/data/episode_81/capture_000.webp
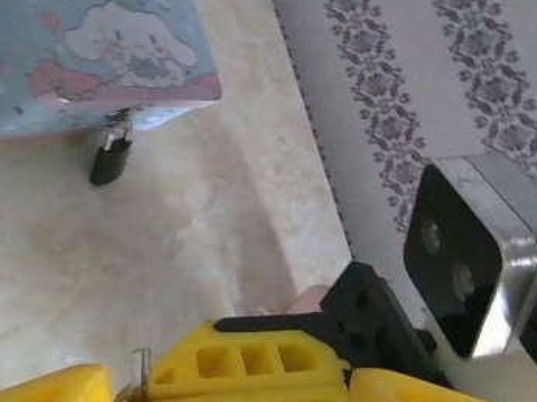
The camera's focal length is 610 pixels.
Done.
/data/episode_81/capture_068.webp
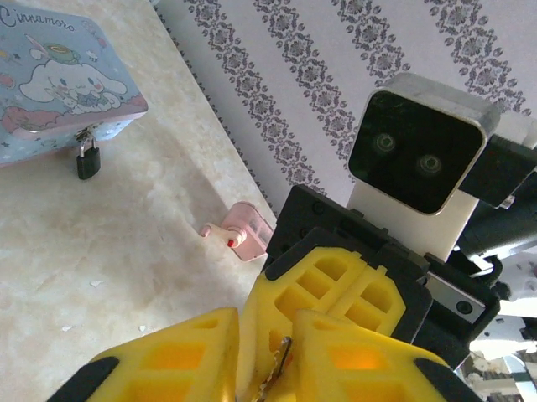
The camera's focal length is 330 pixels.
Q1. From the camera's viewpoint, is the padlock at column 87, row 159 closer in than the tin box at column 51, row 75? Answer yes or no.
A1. No.

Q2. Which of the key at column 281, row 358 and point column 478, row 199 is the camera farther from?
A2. Point column 478, row 199.

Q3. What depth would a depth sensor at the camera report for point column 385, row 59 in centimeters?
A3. Around 63 cm.

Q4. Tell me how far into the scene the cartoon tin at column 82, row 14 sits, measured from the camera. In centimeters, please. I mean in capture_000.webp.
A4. Around 36 cm.

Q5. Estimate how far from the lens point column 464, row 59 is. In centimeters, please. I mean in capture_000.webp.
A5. Around 74 cm.

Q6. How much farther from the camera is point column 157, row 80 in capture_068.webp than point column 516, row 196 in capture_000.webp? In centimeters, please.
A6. 43 cm.

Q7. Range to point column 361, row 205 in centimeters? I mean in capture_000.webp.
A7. Around 82 cm.

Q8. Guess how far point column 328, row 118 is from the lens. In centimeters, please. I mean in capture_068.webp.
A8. Around 71 cm.

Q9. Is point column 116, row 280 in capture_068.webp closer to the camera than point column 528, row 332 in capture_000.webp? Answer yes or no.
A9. No.

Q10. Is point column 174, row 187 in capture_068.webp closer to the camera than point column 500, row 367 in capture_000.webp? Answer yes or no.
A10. No.

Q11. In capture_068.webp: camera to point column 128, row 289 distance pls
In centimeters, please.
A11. Around 37 cm.

